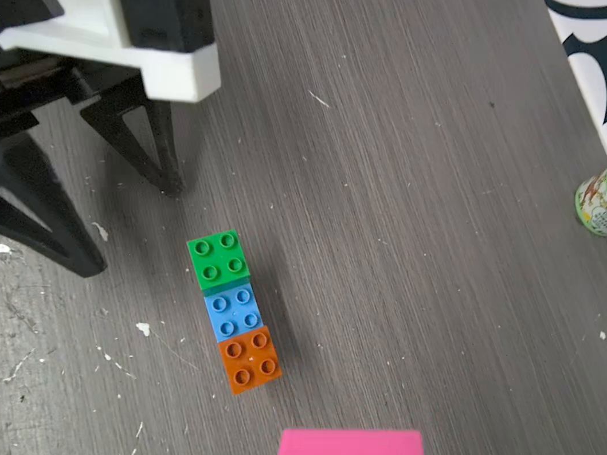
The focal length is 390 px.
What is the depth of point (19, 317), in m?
0.261
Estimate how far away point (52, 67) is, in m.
0.199
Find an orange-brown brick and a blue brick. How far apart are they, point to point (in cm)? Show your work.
Orange-brown brick: at (249, 356), depth ≈ 23.8 cm
Blue brick: at (230, 306), depth ≈ 25.9 cm
Difference across the image ≈ 3.4 cm
Depth difference = 25.9 - 23.8 = 2.1 cm
Distance = √(difference across the image² + depth difference²) = √(3.4² + 2.1²) = 4.0 cm
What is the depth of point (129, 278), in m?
0.285
